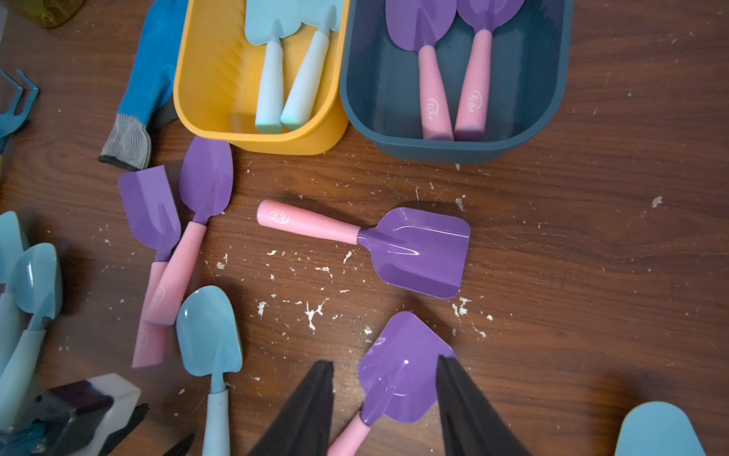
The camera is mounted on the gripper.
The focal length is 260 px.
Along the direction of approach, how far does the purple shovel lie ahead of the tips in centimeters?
9.0

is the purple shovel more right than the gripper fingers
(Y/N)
Y

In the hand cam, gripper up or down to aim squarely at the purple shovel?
down

